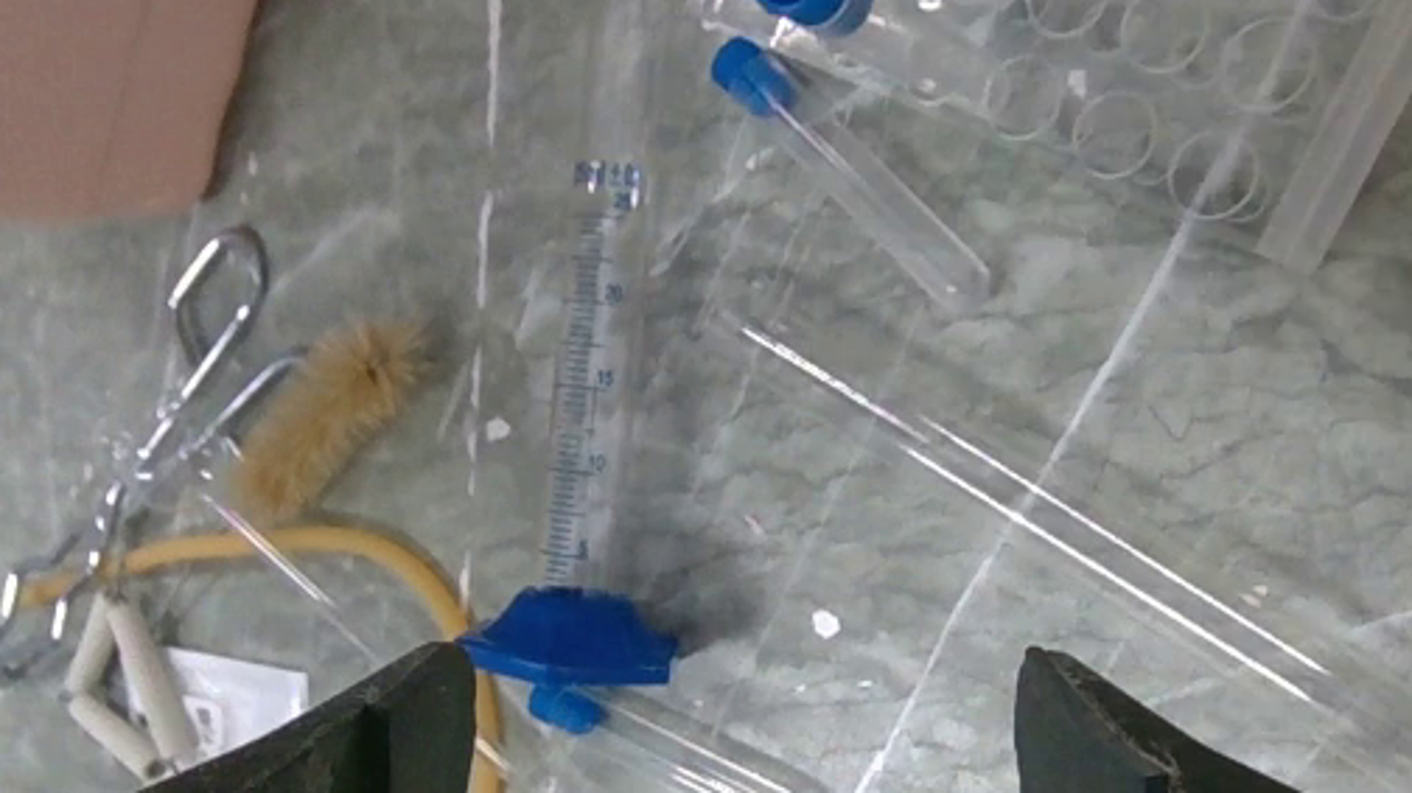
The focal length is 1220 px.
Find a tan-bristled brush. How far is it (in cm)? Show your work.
Position in the image: (343, 396)
Opposite edges: (290, 379), (360, 447)
Size in pixels = √((360 - 290)² + (447 - 379)²) = 98 px
Actual size ≈ 2.6 cm
Distance = focal length × actual size / size in pixels = 1220 × 2.6 / 98 = 32.4 cm
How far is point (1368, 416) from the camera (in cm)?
22.5
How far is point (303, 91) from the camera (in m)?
0.360
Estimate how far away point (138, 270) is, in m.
0.413
